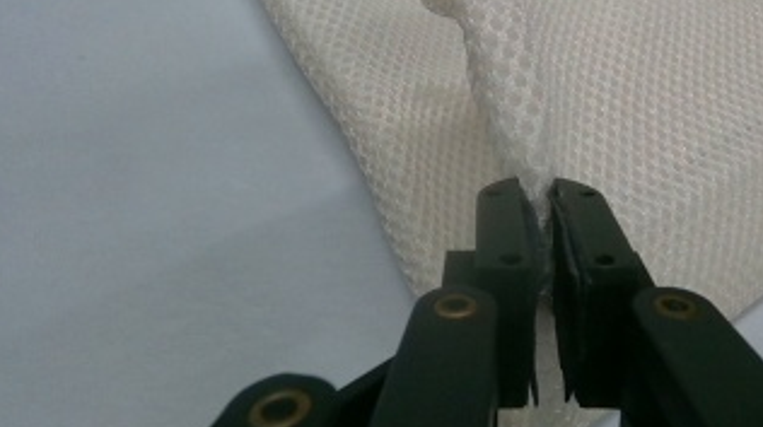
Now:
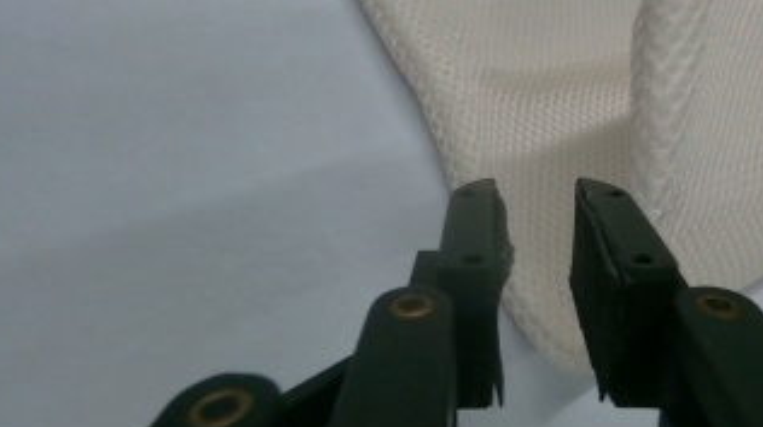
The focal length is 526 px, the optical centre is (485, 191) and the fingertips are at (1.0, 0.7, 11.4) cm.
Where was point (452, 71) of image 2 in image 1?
[374, 96]
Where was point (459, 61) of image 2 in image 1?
[385, 83]
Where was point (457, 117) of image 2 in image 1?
[382, 149]
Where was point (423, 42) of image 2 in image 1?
[341, 67]
